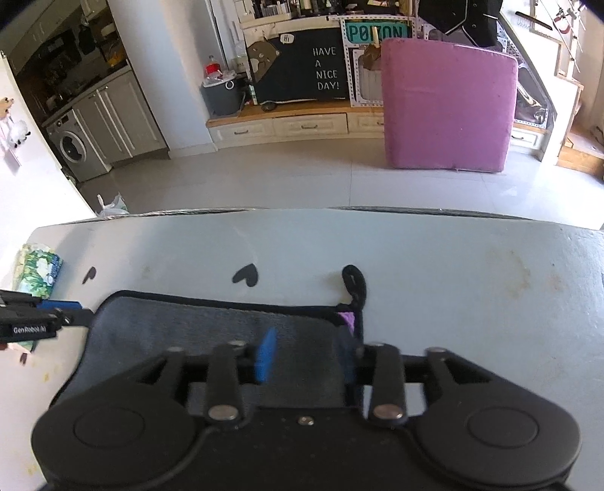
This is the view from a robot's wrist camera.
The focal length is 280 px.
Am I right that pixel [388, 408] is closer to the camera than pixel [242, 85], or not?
yep
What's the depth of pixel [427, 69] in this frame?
1.06 m
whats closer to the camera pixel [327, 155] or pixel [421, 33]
pixel [421, 33]
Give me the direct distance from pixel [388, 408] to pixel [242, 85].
2.18 m
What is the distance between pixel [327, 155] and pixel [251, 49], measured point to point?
0.89 m
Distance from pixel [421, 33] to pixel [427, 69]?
0.28 m
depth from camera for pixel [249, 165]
1.76 m
